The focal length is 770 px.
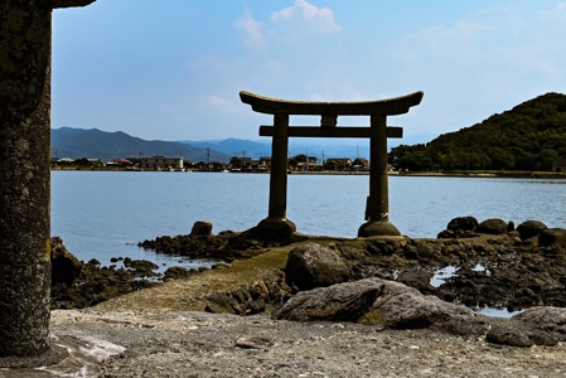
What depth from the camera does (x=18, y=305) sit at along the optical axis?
7268mm

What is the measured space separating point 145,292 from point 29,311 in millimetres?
8198

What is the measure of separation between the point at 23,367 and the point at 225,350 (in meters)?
2.53

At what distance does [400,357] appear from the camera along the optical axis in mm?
9276

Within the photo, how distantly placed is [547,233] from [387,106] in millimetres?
8241

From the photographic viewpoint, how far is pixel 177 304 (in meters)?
14.3

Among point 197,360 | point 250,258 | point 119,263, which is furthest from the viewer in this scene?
point 119,263

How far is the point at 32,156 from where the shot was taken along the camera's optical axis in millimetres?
7215

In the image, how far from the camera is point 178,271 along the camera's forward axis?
2386 centimetres

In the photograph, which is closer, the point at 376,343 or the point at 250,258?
the point at 376,343

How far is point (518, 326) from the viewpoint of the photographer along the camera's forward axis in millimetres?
10949

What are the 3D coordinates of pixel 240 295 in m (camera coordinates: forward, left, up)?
(15.89, 0.92, -2.18)

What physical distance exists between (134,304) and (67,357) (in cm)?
657

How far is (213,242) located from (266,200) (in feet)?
154

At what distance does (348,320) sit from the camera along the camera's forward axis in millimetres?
11622

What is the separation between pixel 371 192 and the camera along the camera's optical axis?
30.7 metres

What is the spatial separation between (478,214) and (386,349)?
47.8 meters

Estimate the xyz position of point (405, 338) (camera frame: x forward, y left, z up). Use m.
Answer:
(10.44, -1.56, -1.94)

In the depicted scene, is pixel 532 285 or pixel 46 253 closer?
pixel 46 253

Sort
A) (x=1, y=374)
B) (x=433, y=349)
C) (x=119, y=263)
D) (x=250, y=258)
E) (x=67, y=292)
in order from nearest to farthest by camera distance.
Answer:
1. (x=1, y=374)
2. (x=433, y=349)
3. (x=67, y=292)
4. (x=250, y=258)
5. (x=119, y=263)

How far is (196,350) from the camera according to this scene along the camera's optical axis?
876 centimetres

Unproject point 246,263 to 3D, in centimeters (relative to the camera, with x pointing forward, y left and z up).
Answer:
(2083, 103, -201)

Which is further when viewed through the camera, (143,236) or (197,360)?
(143,236)
